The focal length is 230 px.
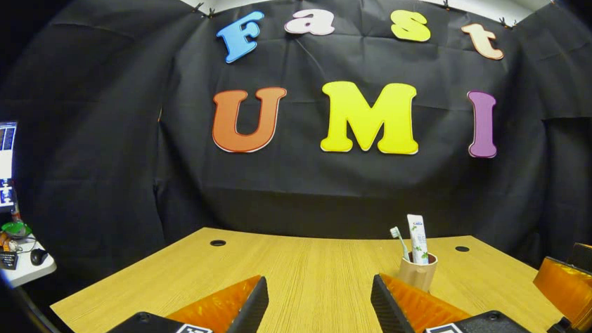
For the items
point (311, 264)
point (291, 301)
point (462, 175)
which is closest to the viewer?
point (291, 301)

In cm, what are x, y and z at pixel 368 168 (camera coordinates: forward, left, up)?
(71.6, -24.0, -0.4)

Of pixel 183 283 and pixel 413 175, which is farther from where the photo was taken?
pixel 413 175

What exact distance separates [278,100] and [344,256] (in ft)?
2.08

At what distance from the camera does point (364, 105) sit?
0.72 meters

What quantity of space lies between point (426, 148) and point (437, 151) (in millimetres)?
46

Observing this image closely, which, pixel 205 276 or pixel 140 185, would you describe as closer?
pixel 205 276

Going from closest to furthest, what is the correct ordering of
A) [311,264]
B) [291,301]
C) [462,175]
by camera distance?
[291,301]
[311,264]
[462,175]

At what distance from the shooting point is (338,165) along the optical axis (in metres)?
0.74

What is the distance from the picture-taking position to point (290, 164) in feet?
2.52

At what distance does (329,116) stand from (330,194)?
11.92 inches

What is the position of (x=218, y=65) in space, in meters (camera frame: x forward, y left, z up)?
(0.837, 0.341, 0.494)

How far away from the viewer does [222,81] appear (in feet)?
2.70

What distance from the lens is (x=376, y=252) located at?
586 millimetres

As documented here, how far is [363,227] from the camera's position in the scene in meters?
0.72

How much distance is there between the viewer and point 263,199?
0.78 metres

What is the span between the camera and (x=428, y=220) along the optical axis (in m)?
0.68

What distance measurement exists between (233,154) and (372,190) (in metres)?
0.51

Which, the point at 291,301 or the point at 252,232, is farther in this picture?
the point at 252,232

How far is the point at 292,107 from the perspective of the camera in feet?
2.56

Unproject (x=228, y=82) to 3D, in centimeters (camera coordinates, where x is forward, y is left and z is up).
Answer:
(82.1, 27.5, 38.5)

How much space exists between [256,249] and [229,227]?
22.0 centimetres

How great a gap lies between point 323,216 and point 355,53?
27.22 inches
